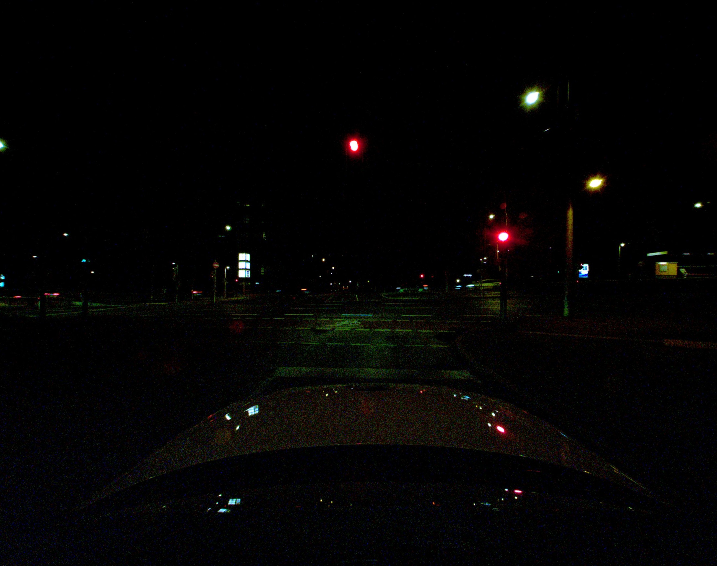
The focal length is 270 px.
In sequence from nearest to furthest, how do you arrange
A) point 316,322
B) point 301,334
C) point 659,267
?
point 301,334 → point 316,322 → point 659,267

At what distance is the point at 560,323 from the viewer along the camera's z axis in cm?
926

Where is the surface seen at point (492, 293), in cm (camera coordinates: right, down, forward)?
(1370, 127, 2855)

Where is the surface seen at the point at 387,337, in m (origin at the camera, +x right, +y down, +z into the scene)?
(0.70, 1.62, 7.83)

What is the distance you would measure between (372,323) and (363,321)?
0.68 meters

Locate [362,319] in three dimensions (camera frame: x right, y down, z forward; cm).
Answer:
(-6, 164, 1184)

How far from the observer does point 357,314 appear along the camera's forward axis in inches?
541

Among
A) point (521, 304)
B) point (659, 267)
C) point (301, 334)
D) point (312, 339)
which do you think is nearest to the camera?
point (312, 339)

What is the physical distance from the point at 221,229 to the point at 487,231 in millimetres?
55634

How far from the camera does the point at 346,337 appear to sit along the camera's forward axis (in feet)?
26.1

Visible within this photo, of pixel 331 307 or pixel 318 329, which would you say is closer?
pixel 318 329

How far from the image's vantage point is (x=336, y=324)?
1014 centimetres

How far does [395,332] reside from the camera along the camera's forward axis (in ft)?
27.8

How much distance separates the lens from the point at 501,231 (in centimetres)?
861

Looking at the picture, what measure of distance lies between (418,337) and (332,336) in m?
2.54

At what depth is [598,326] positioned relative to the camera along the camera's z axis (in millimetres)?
8286

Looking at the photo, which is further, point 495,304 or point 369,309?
point 495,304

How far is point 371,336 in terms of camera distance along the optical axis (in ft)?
25.9

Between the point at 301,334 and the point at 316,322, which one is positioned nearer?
the point at 301,334

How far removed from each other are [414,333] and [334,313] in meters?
6.34

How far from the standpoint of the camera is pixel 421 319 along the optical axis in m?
11.6

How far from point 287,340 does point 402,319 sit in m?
5.59

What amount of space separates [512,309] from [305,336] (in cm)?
1233
